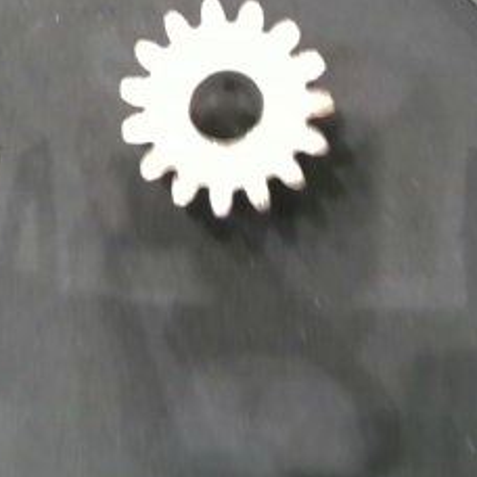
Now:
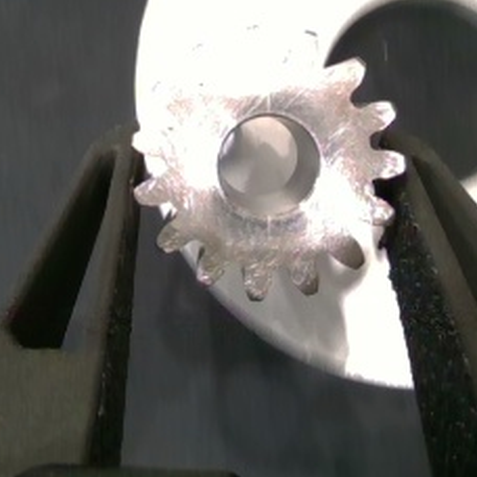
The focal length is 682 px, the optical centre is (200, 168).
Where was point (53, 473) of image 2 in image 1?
on the gripper
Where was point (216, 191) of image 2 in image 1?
moved
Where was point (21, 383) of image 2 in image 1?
on the gripper
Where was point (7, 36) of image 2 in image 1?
out of view
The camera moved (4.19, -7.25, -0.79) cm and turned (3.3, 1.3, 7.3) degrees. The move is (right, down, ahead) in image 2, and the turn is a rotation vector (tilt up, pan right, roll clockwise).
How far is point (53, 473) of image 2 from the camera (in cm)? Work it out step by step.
Same point in image 1: it moves with the camera, so can't triangulate
Estimated depth ≈ 6.2 cm
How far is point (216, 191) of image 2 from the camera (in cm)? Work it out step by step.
Same point in image 1: it moved, so can't triangulate
Estimated depth ≈ 10.2 cm
